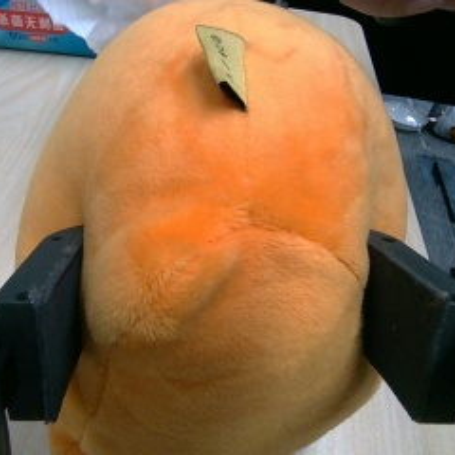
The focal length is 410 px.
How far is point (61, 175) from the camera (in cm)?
9.4
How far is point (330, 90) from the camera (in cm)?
7.9
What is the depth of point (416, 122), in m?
1.527
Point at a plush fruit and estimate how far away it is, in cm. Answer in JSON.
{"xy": [224, 236], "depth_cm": 6.7}
